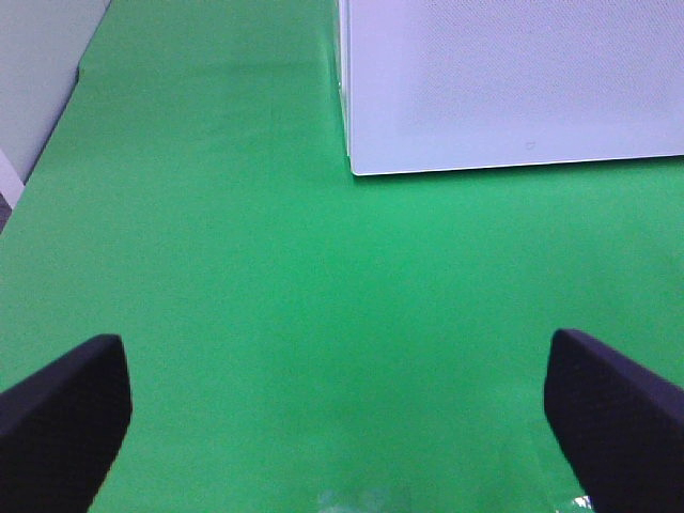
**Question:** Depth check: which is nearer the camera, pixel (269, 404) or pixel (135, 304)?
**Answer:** pixel (269, 404)

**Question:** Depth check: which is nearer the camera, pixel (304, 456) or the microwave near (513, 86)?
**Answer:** pixel (304, 456)

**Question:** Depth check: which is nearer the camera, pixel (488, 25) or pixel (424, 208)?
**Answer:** pixel (488, 25)

